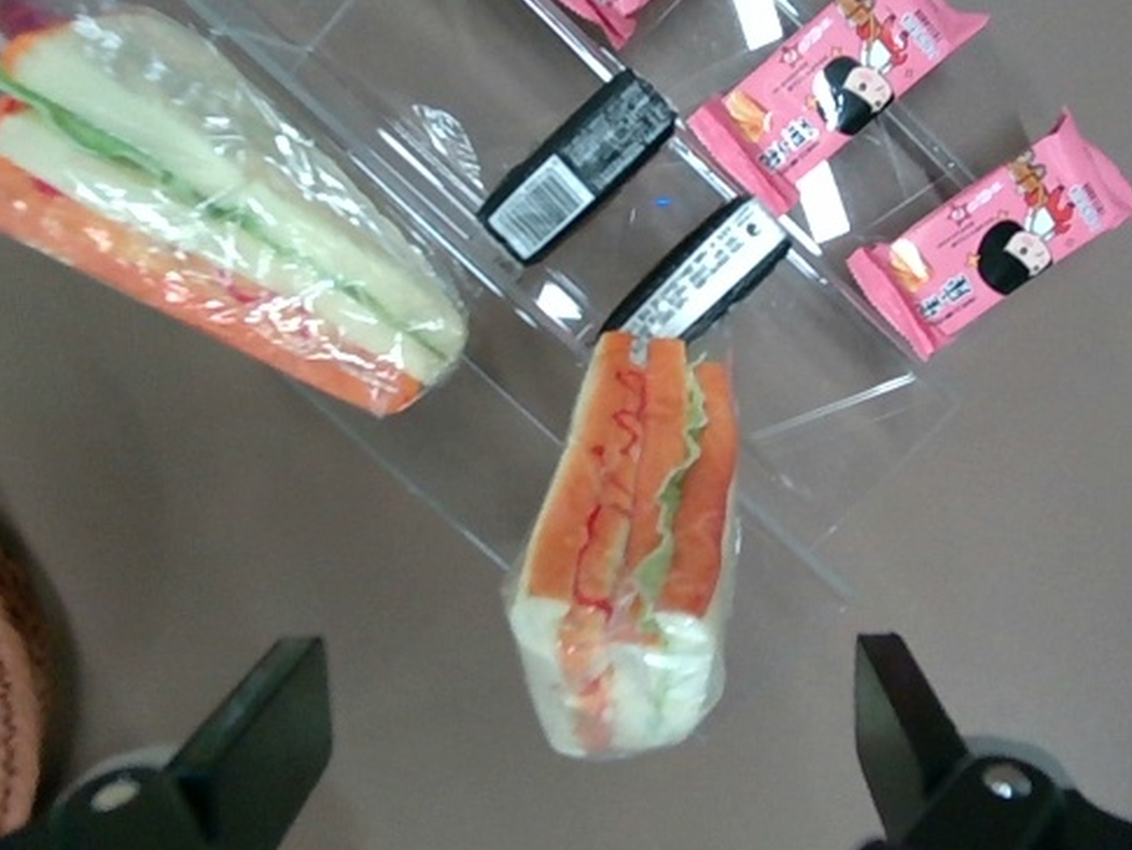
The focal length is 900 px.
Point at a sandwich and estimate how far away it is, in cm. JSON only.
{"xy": [626, 545], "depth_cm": 22.1}
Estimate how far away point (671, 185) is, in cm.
43.8
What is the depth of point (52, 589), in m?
0.47
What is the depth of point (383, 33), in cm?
43.0
